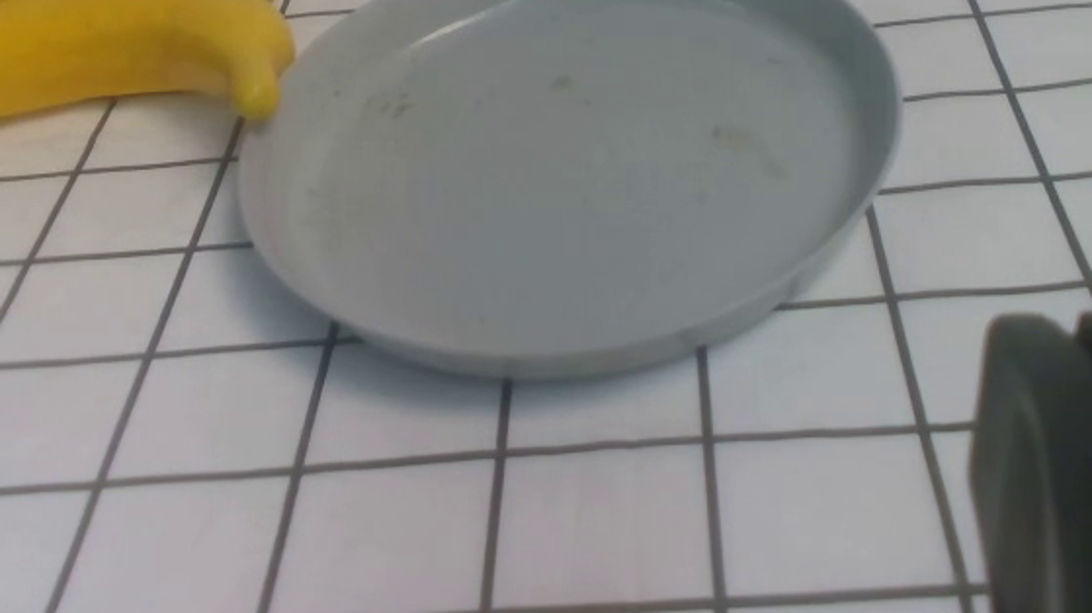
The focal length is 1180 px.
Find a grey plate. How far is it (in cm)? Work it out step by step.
Location: (569, 153)
Opposite edges: (239, 194), (899, 121)
Size in the image = sqrt((899 - 239)^2 + (194 - 121)^2) = 664 px
Physical size: about 18.7 cm
Distance = focal length * physical size / size in the image = 1180 * 18.7 / 664 = 33.2 cm
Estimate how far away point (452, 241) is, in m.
0.334
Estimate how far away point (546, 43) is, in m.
0.402
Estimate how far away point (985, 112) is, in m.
0.352
